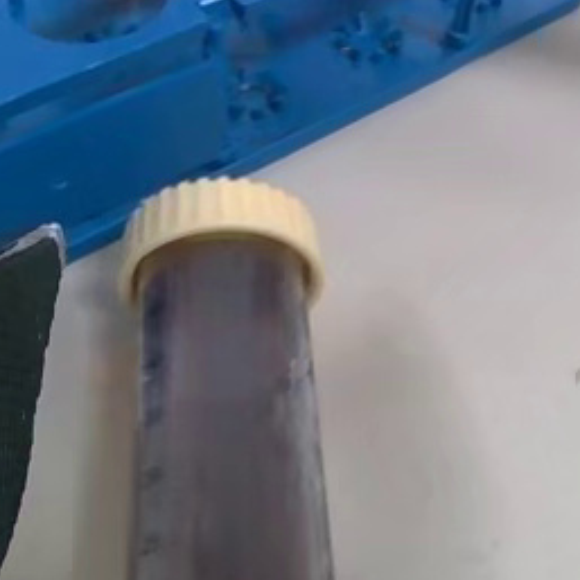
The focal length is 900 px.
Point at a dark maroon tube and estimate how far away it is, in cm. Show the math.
Position in the image: (226, 468)
Edges: (135, 447), (320, 446)
Span in the image = sqrt((320 - 135)^2 + (447 - 446)^2) = 185 px
True span ≈ 2.6 cm
Distance = focal length * true span / span in the image = 900 * 2.6 / 185 = 12.6 cm
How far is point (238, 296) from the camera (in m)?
0.140
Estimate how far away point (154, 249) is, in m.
0.148
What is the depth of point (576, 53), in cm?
22.4
